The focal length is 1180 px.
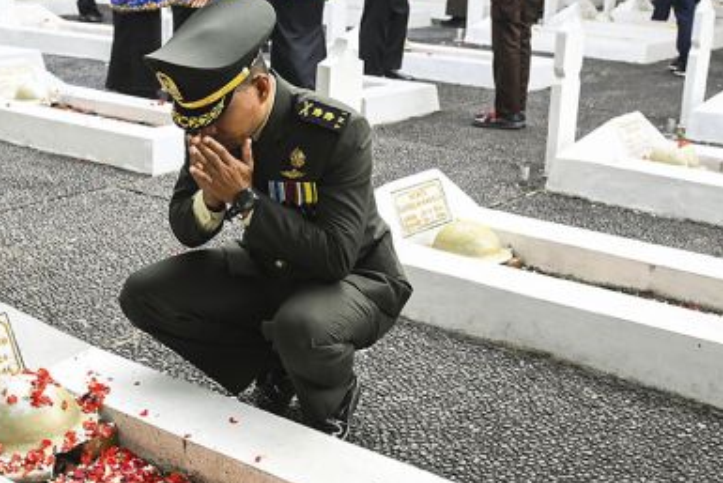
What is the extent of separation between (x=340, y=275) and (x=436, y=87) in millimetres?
6428

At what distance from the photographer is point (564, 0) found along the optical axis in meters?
15.9

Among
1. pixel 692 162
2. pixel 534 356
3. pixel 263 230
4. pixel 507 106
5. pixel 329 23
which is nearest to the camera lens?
pixel 263 230

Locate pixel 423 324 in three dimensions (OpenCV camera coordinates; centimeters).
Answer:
(22, 30, 433)

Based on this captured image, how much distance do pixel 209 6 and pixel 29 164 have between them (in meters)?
3.91

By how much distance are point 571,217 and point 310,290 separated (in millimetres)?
3060

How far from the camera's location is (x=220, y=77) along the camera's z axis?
2.64 metres

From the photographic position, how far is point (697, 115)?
7.59 m

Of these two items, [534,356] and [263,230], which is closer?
[263,230]

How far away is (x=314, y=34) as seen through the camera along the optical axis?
8.07 m

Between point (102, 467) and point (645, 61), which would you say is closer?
point (102, 467)

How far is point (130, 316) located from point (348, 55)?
2065 millimetres

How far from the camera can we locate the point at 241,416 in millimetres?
2884

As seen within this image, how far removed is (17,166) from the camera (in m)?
6.44

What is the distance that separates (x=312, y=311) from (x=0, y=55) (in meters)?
6.02

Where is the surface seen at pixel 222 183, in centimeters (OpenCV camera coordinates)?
(-32, -13, 272)

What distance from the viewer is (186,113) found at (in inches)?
106

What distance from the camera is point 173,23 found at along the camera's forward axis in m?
8.48

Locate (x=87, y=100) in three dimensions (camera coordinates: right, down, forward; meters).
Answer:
(-1.73, -0.89, 7.39)

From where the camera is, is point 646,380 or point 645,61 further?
point 645,61

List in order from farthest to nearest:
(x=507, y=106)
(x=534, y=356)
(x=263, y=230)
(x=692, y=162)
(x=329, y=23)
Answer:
(x=329, y=23) > (x=507, y=106) > (x=692, y=162) > (x=534, y=356) > (x=263, y=230)

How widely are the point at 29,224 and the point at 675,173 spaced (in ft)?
10.1

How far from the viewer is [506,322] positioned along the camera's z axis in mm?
4119
